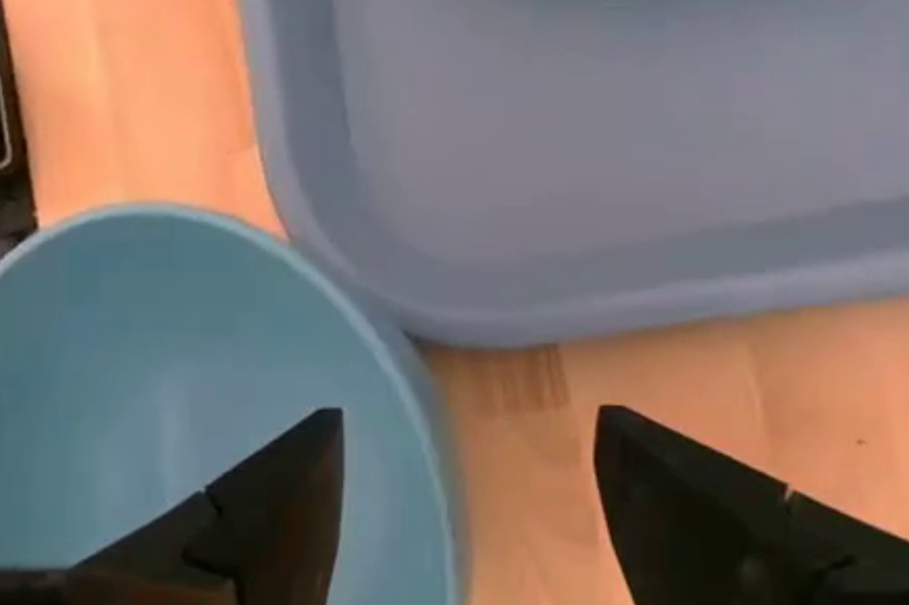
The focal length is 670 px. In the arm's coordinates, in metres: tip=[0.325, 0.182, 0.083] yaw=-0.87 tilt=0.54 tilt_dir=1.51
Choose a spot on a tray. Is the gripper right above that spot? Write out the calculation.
Tray: at (610, 136)
Spot straight below the gripper: (560, 386)
Gap right in the picture ~ 0.014 m
Gap up in the picture ~ 0.066 m
Picture right, in the arm's axes = (cos(yaw), sin(yaw)) = (cos(-0.87), sin(-0.87)) = (0.645, -0.764)
Picture up, in the arm's axes = (-sin(yaw), cos(yaw)) = (0.764, 0.645)
Move = gap right * picture right + gap up * picture up = 0.014 * (0.645, -0.764) + 0.066 * (0.764, 0.645) = (0.059, 0.032) m
Target = tip + move = (0.325, 0.182) + (0.059, 0.032) = (0.384, 0.214) m
Distance to move = sqrt(0.059**2 + 0.032**2) = 0.067 m
Lined up (within 0.02 m)? 0.067 >= 0.02, so no
